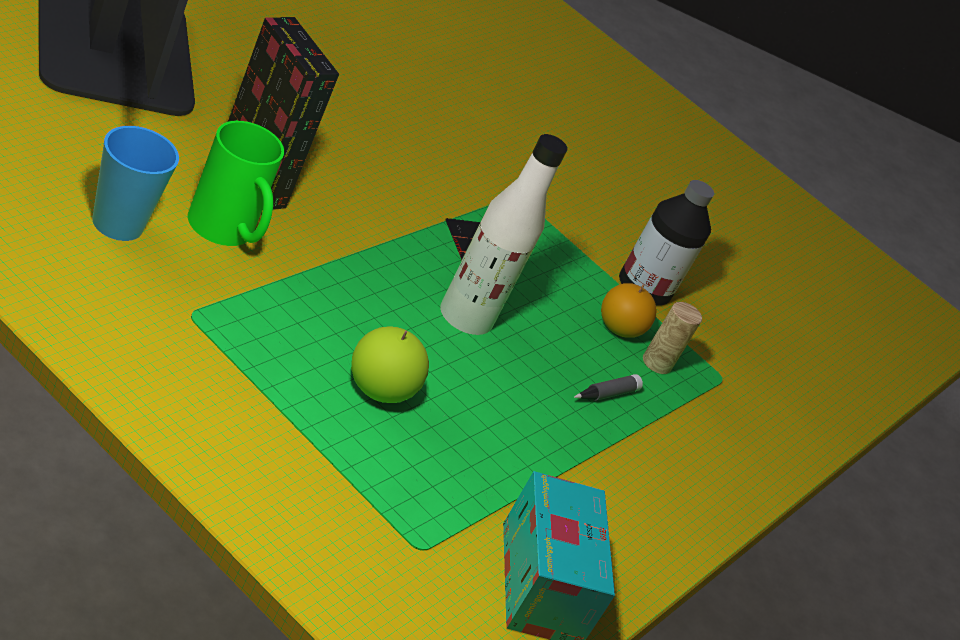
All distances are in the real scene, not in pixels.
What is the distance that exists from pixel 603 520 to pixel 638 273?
467 millimetres

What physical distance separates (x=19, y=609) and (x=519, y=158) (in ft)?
3.323

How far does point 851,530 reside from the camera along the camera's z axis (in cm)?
332.4

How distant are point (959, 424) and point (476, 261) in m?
2.311

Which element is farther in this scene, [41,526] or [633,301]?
[41,526]

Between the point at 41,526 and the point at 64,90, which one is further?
the point at 41,526

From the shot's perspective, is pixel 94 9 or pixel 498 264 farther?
pixel 94 9

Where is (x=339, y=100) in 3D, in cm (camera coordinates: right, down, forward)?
(-16.6, -25.9, 201.1)

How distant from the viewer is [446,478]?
5.225ft

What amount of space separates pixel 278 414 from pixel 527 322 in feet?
1.161

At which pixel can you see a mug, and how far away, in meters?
[236, 185], 1.679 meters

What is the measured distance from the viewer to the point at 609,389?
1763 mm

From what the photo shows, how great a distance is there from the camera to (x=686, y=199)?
187.8 cm

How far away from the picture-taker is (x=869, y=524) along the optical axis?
336.1 centimetres

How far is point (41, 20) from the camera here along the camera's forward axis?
1.883 meters

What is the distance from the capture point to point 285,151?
1747 millimetres

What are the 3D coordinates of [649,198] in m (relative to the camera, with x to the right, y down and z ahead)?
(0.211, -0.151, 2.114)

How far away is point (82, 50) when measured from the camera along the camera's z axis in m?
1.869

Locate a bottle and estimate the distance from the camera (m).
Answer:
(670, 243), 1.885 m
